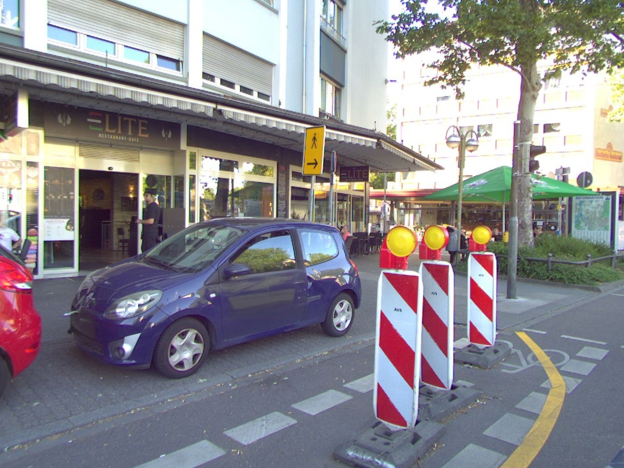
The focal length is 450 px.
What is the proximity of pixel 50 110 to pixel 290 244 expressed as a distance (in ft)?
20.1

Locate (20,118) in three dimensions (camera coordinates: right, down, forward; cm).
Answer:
(-470, -179, 684)

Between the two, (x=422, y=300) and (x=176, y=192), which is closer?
(x=422, y=300)

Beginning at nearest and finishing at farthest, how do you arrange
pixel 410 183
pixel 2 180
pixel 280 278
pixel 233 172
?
pixel 280 278 → pixel 2 180 → pixel 233 172 → pixel 410 183

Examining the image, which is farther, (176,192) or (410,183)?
(410,183)

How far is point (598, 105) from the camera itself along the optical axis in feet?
99.0

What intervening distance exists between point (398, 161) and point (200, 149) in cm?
1022

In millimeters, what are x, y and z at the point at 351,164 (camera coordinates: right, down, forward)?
(1505, -2601, 17454)

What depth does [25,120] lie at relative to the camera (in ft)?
26.5

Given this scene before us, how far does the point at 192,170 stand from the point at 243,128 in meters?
1.79

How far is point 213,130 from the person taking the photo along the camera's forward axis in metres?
11.3

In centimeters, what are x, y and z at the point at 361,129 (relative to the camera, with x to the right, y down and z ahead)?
(126, -261, 1171)

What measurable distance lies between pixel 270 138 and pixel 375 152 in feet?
15.9

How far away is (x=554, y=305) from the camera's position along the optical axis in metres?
8.37

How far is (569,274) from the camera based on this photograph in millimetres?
10875

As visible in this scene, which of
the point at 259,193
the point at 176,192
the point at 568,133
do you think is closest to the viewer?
the point at 176,192

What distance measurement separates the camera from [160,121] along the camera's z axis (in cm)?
1007

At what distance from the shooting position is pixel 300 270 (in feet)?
17.4

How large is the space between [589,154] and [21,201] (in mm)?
32447

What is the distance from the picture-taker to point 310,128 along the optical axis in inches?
341

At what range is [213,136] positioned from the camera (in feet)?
36.8

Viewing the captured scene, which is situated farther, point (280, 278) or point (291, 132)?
point (291, 132)

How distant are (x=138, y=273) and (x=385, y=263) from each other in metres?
2.54
